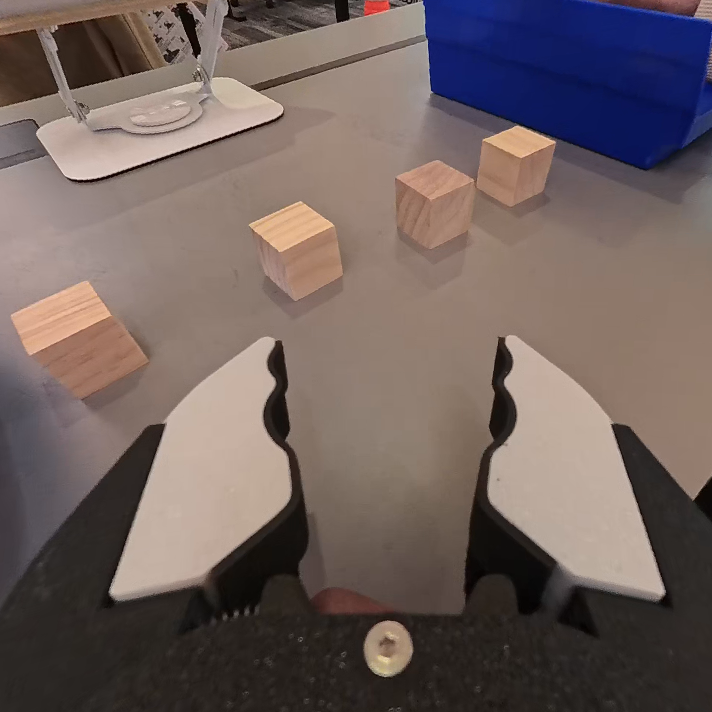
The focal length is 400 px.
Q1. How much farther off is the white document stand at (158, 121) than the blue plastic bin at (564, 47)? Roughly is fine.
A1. ~12 centimeters.

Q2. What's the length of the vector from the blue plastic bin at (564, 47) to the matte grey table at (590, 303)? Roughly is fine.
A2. ~24 centimeters.

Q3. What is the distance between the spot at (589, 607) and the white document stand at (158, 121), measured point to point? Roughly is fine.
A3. ~53 centimeters.

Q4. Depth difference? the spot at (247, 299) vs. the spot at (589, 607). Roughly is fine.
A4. ~22 centimeters.

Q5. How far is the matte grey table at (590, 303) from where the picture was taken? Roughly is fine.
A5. ~24 centimeters.

